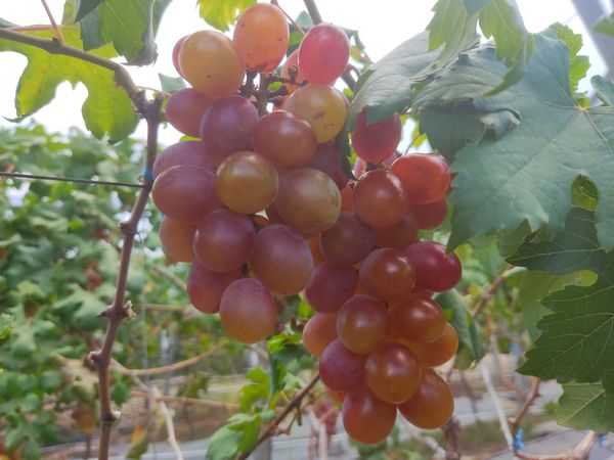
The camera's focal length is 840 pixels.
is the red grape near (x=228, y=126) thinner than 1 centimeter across No
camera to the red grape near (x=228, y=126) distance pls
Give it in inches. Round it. Around 11 inches.
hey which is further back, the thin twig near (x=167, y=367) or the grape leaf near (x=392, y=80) It's the thin twig.
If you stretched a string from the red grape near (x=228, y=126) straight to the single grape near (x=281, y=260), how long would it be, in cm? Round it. Around 5 centimeters, point to point.
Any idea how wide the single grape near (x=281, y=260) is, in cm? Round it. I'd estimate 2 centimeters.
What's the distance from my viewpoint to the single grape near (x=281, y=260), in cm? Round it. It's roughly 28 centimeters from the lens.
